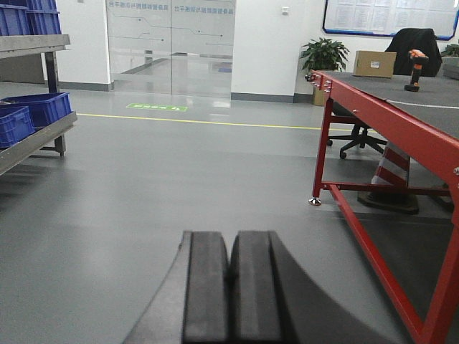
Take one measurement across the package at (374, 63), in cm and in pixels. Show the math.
Physical size ≈ 23.5 cm
Opposite edges: (355, 62), (393, 65)
Apparent size = √((393 − 355)² + (65 − 62)²) = 38 px
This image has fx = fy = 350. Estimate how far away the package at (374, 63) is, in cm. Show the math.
Distance from the camera = focal length × physical size / apparent size = 350 × 23.5 / 38 = 216.4 cm
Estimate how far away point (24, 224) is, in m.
1.83
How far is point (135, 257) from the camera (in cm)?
162.7
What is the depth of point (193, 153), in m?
3.00
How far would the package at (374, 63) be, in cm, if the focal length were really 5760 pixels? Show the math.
Distance from the camera = focal length × physical size / apparent size = 5760 × 23.5 / 38 = 3562.1 cm
